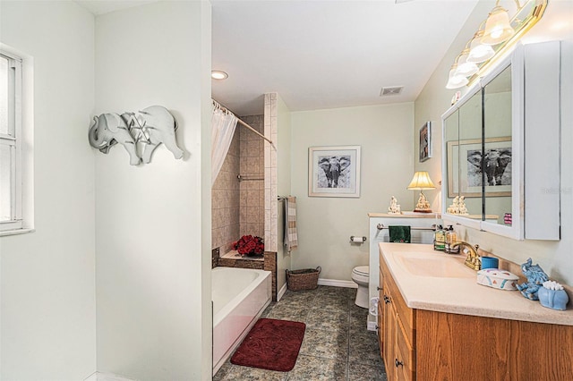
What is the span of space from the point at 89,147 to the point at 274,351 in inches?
80.3

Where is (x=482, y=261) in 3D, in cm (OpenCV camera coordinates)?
(100, 37, 138)

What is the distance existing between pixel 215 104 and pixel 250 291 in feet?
5.62

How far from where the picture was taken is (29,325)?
56.5 inches

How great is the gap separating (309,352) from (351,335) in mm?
483

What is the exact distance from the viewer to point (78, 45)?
1708 mm

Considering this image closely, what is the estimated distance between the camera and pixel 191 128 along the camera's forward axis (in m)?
1.62

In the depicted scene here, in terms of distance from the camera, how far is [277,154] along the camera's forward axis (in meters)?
3.27

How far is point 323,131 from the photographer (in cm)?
386

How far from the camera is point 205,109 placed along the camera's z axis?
1674 mm

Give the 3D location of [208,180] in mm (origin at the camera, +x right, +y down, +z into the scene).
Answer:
(-495, -65, 1700)

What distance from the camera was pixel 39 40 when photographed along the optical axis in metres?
1.49

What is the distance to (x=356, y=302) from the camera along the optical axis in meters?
3.12

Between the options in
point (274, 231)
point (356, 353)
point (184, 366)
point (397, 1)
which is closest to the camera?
point (397, 1)

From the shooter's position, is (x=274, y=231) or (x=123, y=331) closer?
(x=123, y=331)

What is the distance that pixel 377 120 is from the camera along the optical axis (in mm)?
3654

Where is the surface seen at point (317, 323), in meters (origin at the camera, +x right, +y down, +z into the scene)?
(0.31, 1.32, 2.67)

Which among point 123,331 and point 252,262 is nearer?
point 123,331

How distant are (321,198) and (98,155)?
275 centimetres

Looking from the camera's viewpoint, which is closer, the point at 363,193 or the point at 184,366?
the point at 184,366

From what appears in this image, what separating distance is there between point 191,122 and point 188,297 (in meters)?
1.06

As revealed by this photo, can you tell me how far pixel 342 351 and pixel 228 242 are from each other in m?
2.13

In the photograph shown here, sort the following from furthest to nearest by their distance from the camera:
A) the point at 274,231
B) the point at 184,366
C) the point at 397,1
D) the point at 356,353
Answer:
the point at 274,231 > the point at 356,353 > the point at 184,366 > the point at 397,1
